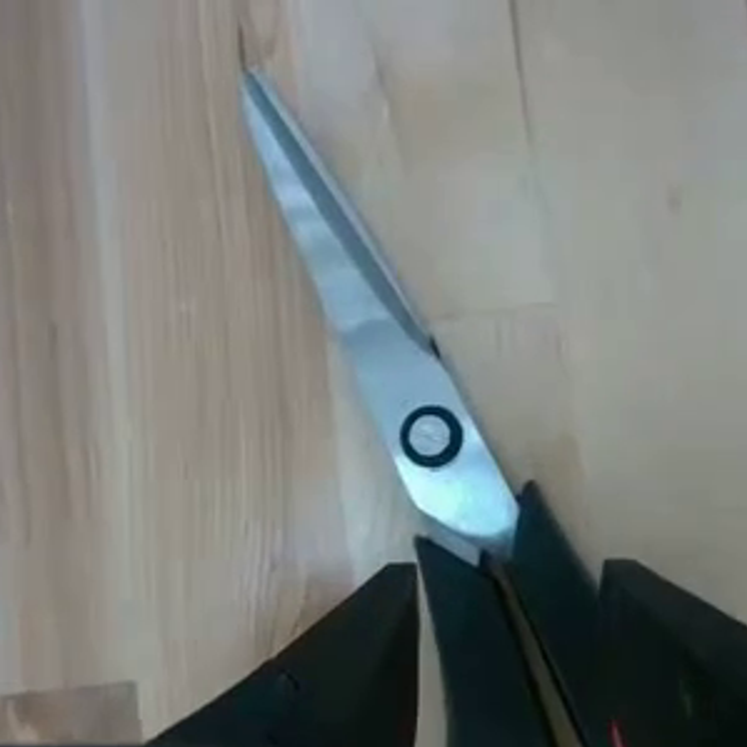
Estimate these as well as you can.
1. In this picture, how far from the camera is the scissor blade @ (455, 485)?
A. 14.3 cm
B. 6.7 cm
A. 14.3 cm
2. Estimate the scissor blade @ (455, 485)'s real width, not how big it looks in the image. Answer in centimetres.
1.4 cm
